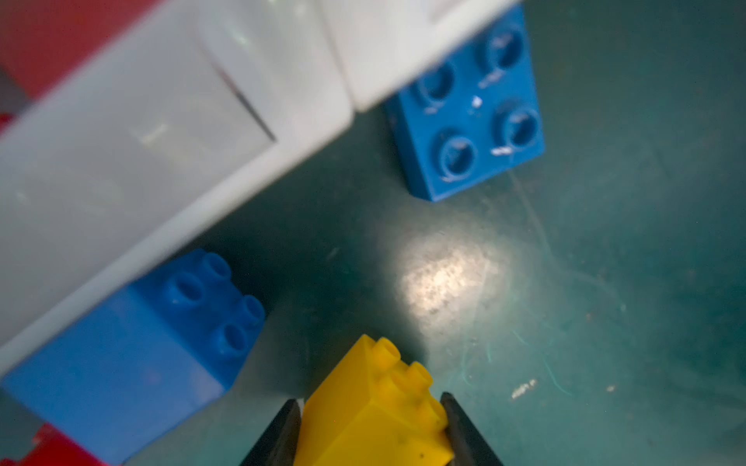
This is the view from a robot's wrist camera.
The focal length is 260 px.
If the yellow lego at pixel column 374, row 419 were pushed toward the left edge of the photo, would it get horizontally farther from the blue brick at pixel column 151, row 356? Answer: no
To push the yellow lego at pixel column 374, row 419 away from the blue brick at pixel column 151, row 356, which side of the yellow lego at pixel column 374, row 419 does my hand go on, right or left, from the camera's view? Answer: left
